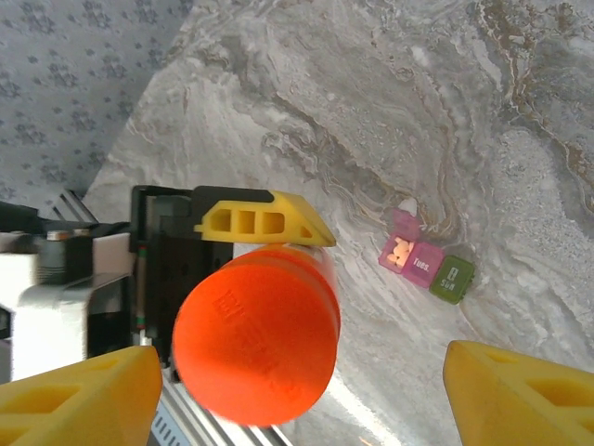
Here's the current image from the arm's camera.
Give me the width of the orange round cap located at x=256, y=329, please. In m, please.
about 0.049 m

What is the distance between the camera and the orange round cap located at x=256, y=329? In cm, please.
about 10.7 cm

